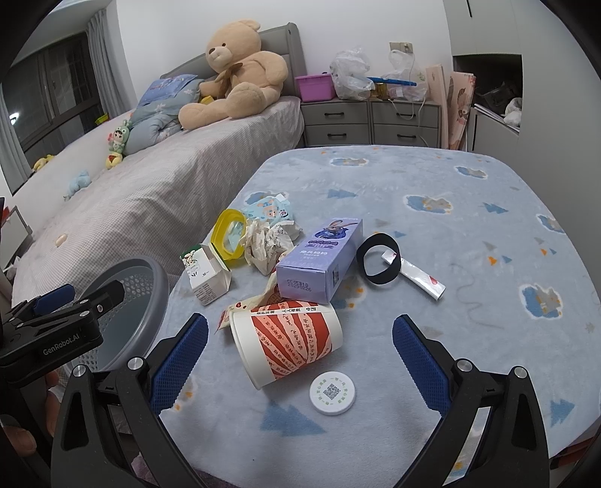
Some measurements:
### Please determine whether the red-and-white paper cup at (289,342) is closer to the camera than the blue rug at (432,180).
Yes.

